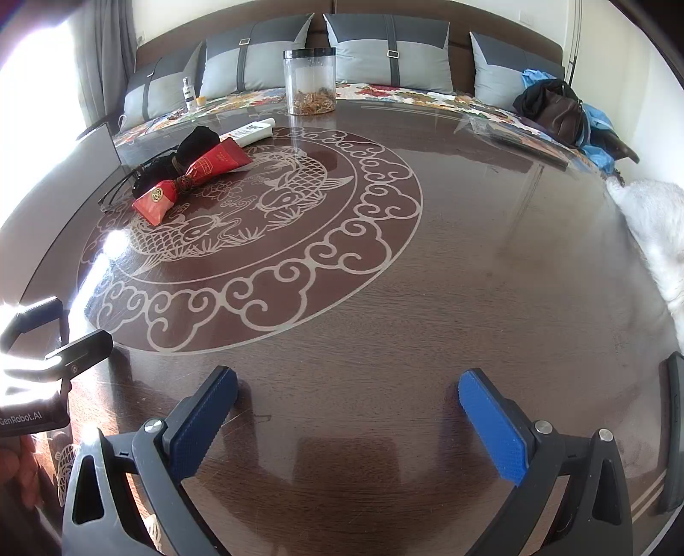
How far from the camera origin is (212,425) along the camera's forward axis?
0.083 m

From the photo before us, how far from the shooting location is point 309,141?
27.1cm

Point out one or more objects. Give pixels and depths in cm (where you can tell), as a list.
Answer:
- floral throw (384, 92): 75.2 cm
- brown sofa (505, 30)
- carp-patterned counter (427, 299): 14.0 cm

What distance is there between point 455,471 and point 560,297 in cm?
13.8

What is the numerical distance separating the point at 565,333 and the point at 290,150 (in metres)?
0.304

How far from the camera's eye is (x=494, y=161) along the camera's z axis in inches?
10.37

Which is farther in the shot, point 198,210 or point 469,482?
point 198,210

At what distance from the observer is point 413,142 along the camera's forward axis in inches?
10.80

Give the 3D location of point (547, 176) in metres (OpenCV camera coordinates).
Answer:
(0.281, -0.163, 0.260)

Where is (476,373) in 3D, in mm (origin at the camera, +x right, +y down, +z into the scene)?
(56, 34, 100)

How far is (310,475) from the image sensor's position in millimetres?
89

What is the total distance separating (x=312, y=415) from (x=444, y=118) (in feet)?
1.572

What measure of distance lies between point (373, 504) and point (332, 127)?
1.259 feet

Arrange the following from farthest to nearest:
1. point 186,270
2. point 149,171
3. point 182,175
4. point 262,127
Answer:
point 262,127
point 182,175
point 149,171
point 186,270

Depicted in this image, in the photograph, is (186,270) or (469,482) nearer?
(469,482)

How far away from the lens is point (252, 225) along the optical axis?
17.8 cm

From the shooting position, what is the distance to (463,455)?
92 millimetres

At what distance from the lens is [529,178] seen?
0.804 feet
